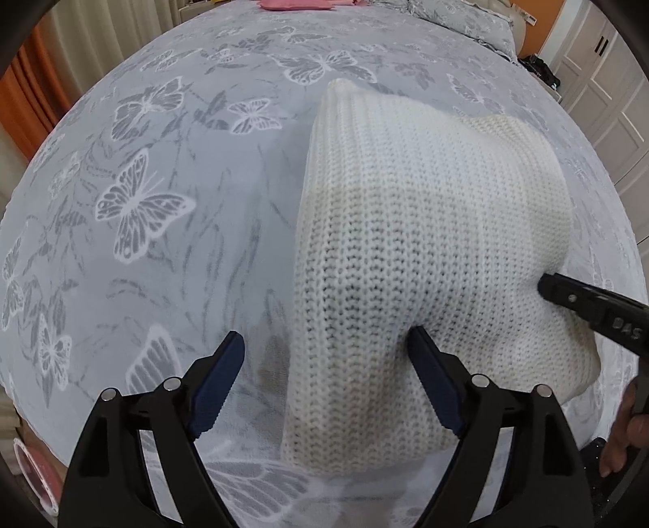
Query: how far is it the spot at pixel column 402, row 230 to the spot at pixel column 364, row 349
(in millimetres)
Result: Approximately 52 millimetres.
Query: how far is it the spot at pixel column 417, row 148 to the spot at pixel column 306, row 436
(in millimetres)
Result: Approximately 153 millimetres.
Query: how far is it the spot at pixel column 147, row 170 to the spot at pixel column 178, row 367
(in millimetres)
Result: Approximately 175 millimetres.
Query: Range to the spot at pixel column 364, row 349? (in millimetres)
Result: Maybe 100 millimetres.
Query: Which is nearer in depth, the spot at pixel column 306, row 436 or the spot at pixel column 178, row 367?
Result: The spot at pixel column 306, row 436 is nearer the lens.
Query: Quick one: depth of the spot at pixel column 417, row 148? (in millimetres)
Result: The camera is 115 millimetres from the spot at pixel column 417, row 148.
